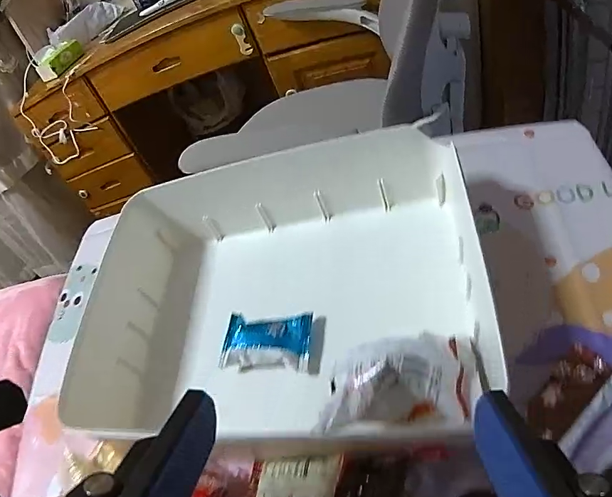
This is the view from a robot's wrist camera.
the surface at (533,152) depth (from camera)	405 millimetres
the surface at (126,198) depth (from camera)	1437 millimetres
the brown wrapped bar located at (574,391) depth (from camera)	238 millimetres
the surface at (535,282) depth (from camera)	317 millimetres
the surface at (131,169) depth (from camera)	1335 millimetres
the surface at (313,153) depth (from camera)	373 millimetres
